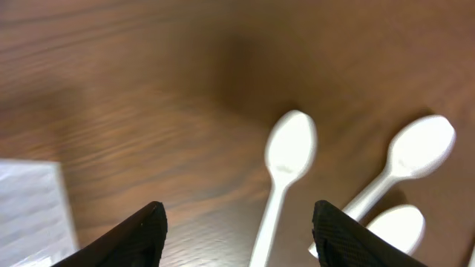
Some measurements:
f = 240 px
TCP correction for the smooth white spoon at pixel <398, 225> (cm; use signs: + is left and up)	[-14.8, -9.7]
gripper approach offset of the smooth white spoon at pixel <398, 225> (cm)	9.2
